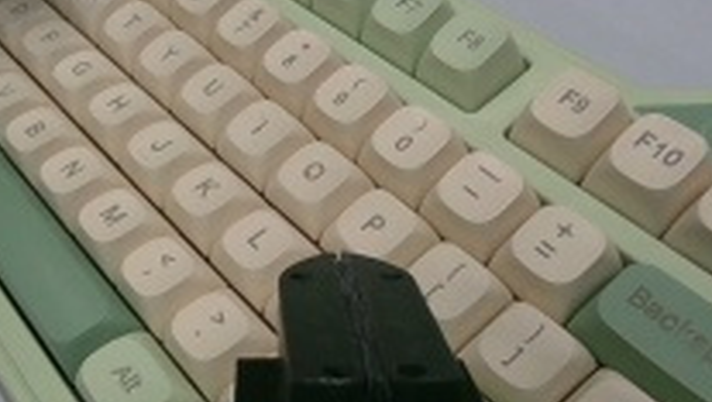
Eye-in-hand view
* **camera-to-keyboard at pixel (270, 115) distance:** 6.7 inches
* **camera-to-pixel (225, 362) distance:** 5.3 inches
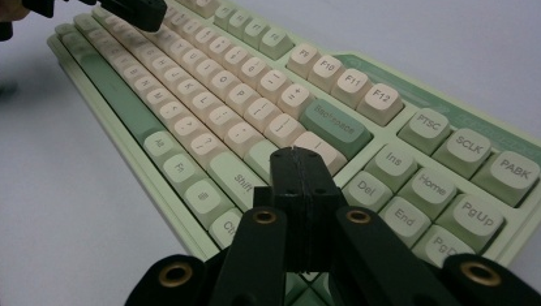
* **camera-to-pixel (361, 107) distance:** 6.0 inches
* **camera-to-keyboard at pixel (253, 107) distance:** 6.5 inches
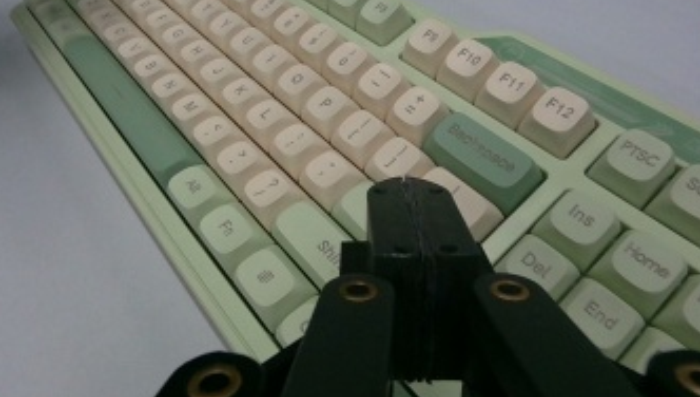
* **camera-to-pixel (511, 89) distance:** 5.9 inches
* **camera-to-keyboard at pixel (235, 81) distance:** 7.3 inches
